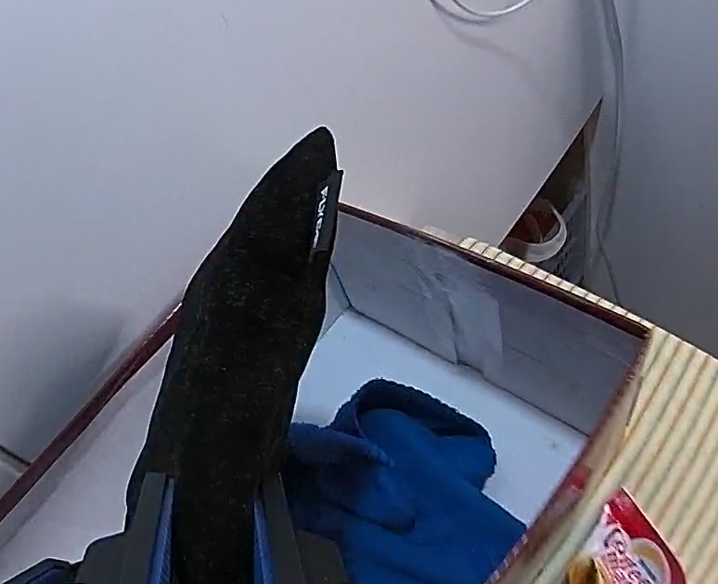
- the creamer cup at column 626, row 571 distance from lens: 8.3 inches
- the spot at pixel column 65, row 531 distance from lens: 10.0 inches
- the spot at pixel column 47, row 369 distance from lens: 9.0 inches
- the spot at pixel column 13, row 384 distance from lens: 8.6 inches
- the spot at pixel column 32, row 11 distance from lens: 6.6 inches
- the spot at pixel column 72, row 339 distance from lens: 9.2 inches
